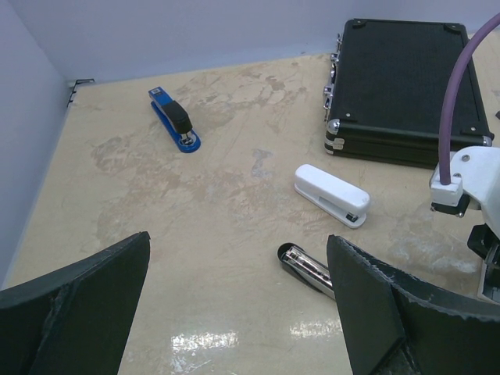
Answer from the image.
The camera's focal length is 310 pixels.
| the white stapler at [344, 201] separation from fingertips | 9.6 in |
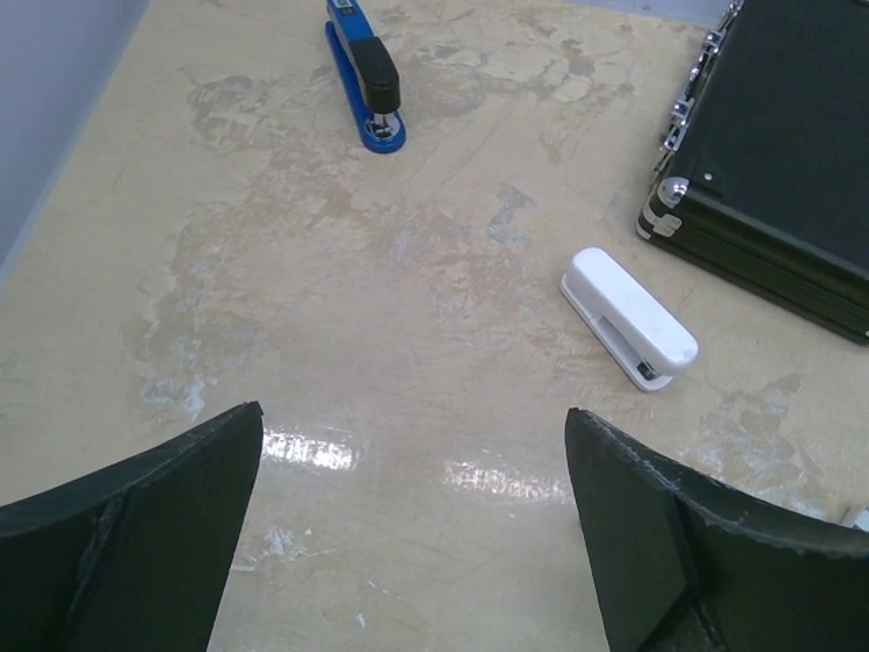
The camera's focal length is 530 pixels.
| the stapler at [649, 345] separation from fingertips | 9.2 in |
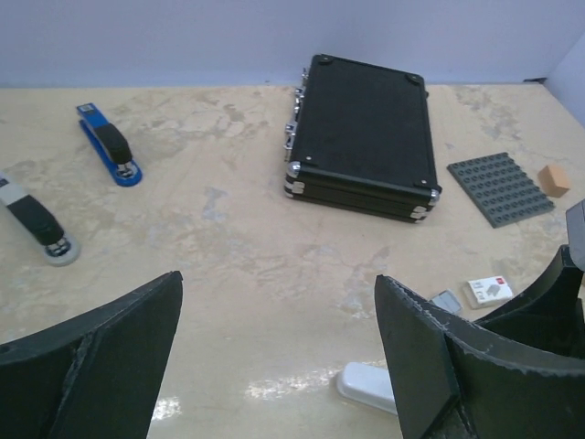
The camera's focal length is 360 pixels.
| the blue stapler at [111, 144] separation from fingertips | 15.5 in |
